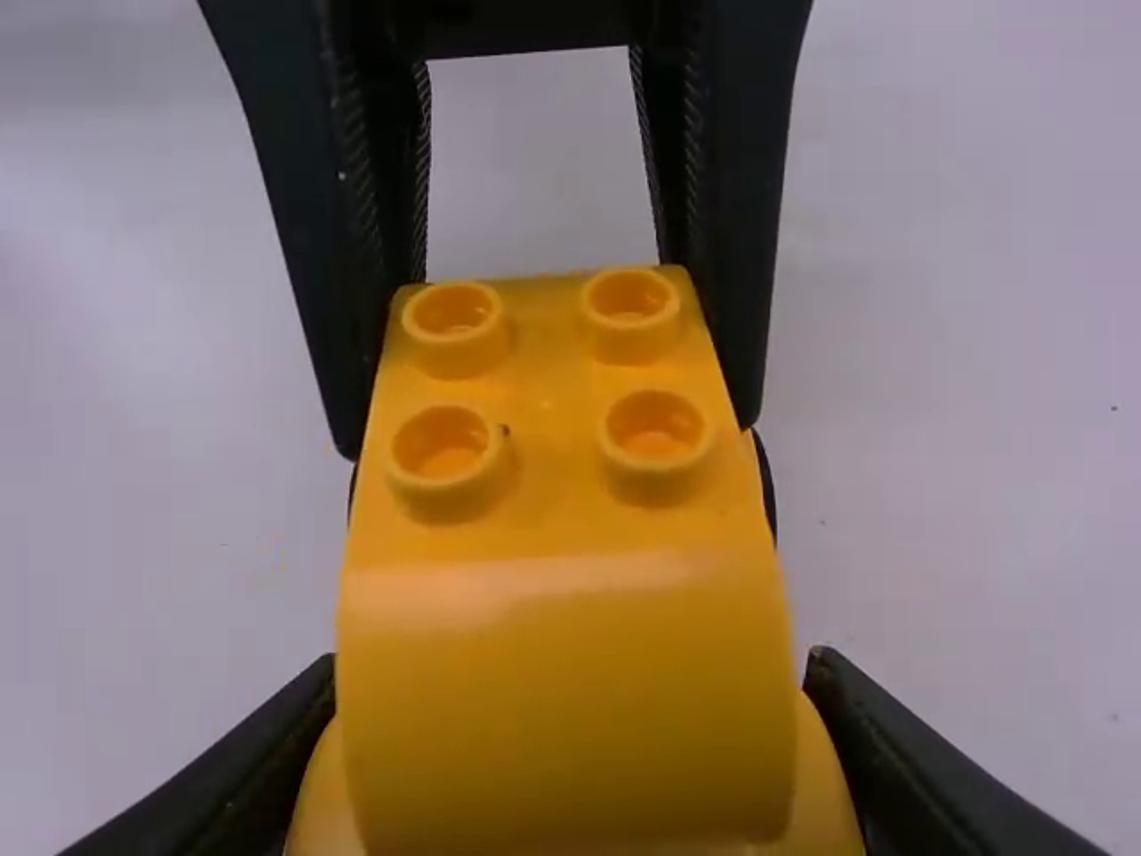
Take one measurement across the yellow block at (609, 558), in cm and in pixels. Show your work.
Physical size ~ 3.3 cm
Opposite edges: (344, 570), (772, 552)
Size in pixels = sqrt((772 - 344)**2 + (570 - 552)**2) = 428 px
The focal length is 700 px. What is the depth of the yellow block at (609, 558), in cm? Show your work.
Depth = focal length * physical size / size in pixels = 700 * 3.3 / 428 = 5.4 cm
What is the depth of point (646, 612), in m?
0.05
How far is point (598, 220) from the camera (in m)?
0.19
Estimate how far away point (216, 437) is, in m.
0.15
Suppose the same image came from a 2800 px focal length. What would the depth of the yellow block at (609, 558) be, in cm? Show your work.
Depth = focal length * physical size / size in pixels = 2800 * 3.3 / 428 = 21.6 cm
